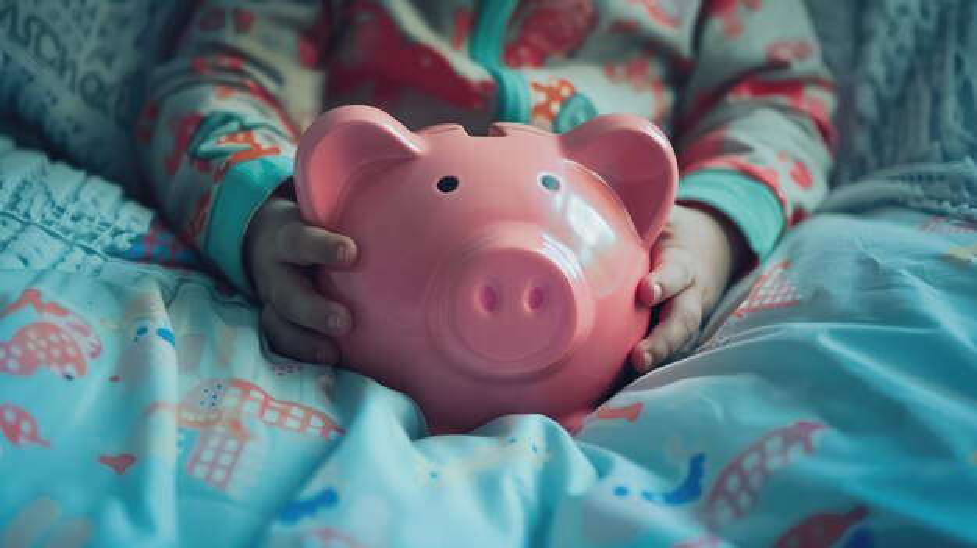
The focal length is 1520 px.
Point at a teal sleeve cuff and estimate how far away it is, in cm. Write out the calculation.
Location: (241, 211)
Edge pixels: (219, 267), (264, 156)
Span in pixels = √((264 − 219)² + (267 − 156)²) = 120 px
Physical span ≈ 5.8 cm
Distance = focal length × physical span / span in pixels = 1520 × 5.8 / 120 = 73.5 cm
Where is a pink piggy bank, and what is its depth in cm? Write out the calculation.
Location: (489, 255)
Edge pixels: (305, 217), (635, 286)
Span in pixels = √((635 − 305)² + (286 − 217)²) = 337 px
Physical span ≈ 14.3 cm
Distance = focal length × physical span / span in pixels = 1520 × 14.3 / 337 = 64.5 cm
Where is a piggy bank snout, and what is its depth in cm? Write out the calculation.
Location: (515, 308)
Edge pixels: (445, 333), (584, 284)
Span in pixels = √((584 − 445)² + (333 − 284)²) = 147 px
Physical span ≈ 6.1 cm
Distance = focal length × physical span / span in pixels = 1520 × 6.1 / 147 = 63.1 cm
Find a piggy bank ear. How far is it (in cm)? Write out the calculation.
Location: (629, 166)
Edge pixels: (592, 119), (667, 217)
Span in pixels = √((667 − 592)² + (217 − 119)²) = 123 px
Physical span ≈ 5.4 cm
Distance = focal length × physical span / span in pixels = 1520 × 5.4 / 123 = 66.7 cm
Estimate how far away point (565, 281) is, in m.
0.622
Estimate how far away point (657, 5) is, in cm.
90.3
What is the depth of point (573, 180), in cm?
65.4
